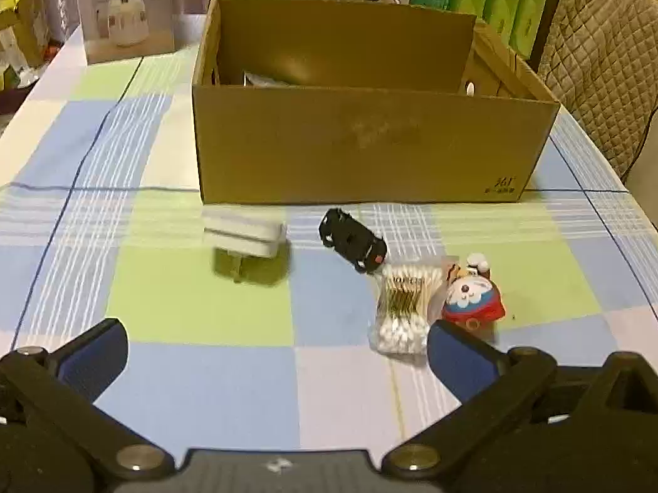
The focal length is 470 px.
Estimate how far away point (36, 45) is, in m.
1.047
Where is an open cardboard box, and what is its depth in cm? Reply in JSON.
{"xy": [371, 144], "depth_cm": 39.4}
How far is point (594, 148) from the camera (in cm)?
55.1
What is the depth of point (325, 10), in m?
0.509
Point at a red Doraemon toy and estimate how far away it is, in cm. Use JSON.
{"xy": [472, 298], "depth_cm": 31.9}
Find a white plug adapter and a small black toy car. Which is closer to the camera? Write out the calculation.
White plug adapter: at (245, 240), depth: about 34.8 cm
Small black toy car: at (351, 240), depth: about 39.5 cm
Depths: 34.8 < 39.5
Closer to the camera: white plug adapter
